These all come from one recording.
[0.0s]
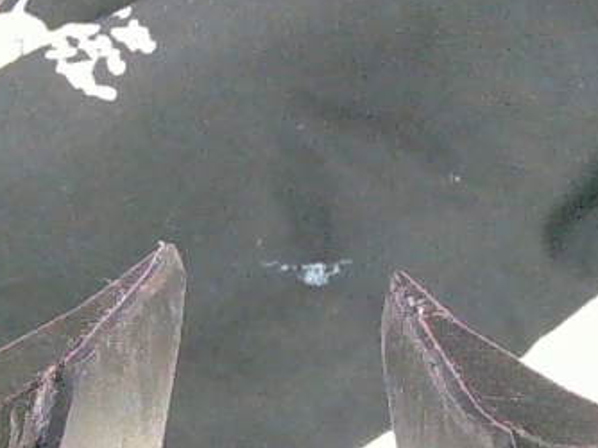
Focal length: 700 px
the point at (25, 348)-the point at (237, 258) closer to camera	The point at (25, 348).
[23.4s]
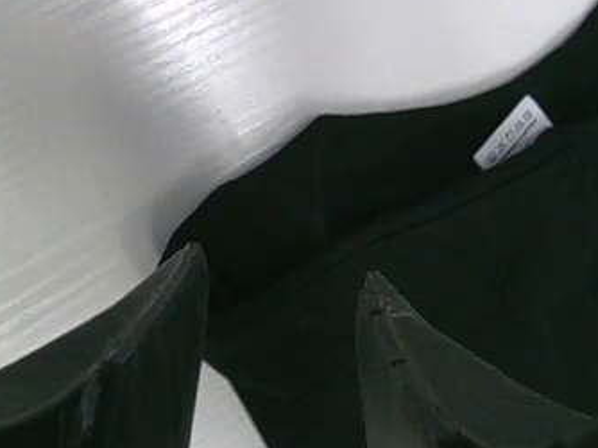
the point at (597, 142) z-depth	21.0cm.
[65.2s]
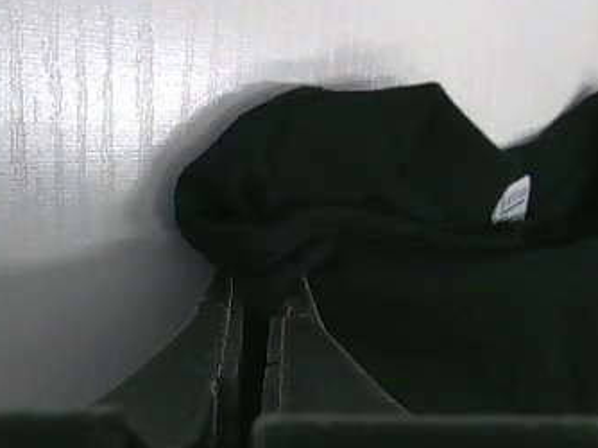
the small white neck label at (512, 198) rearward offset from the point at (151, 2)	7.6cm.
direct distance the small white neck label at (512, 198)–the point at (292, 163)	8.3cm.
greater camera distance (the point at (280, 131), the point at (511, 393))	The point at (511, 393).
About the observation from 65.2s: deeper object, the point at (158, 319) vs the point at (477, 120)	The point at (477, 120).
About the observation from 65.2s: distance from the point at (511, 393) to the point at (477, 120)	7.7cm.
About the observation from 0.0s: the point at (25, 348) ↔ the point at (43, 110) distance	11.2cm.
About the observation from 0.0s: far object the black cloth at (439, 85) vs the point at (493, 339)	The point at (493, 339).
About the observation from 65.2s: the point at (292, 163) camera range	14.6cm.
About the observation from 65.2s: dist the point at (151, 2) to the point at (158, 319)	6.0cm.
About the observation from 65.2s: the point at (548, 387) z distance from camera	20.7cm.
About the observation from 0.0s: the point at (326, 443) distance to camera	24.5cm.
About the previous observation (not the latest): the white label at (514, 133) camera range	20.4cm.
